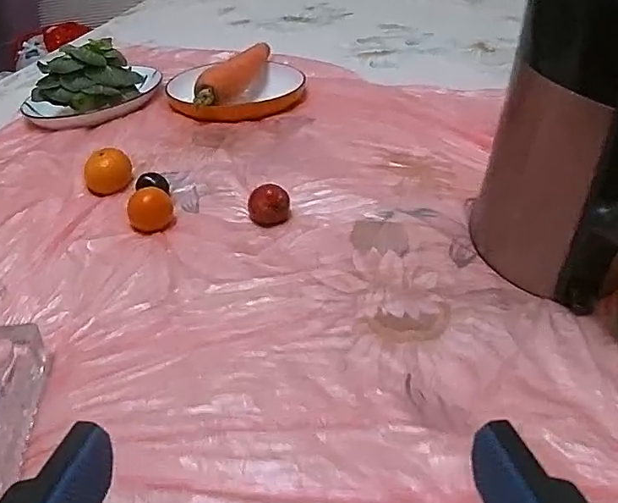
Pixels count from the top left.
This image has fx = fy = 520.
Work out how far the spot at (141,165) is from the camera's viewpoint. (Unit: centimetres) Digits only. 47.8
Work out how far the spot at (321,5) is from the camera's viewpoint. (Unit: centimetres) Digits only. 104.3
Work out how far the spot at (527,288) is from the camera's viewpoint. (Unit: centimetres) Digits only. 36.9
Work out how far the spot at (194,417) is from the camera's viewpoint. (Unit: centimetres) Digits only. 25.3
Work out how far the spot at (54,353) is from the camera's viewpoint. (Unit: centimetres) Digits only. 29.6
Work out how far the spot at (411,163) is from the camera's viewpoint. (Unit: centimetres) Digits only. 48.0
